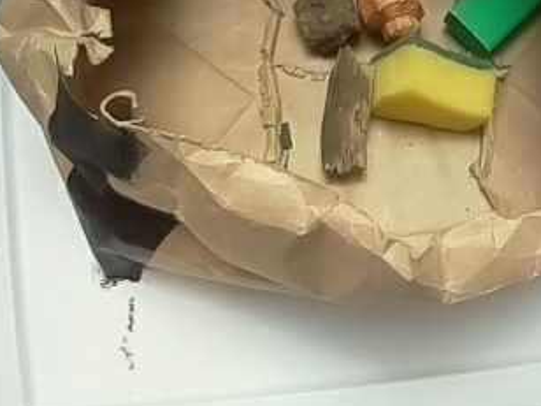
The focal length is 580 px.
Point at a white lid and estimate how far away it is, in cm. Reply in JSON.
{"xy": [320, 364], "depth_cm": 28.1}
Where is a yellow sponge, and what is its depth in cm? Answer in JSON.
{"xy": [432, 88], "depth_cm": 27.2}
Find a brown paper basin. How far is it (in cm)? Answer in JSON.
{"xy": [28, 21], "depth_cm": 20.2}
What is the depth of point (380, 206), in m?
0.29
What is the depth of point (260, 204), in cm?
18.2
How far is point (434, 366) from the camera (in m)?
0.28
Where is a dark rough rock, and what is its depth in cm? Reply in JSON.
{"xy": [327, 7], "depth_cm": 28.8}
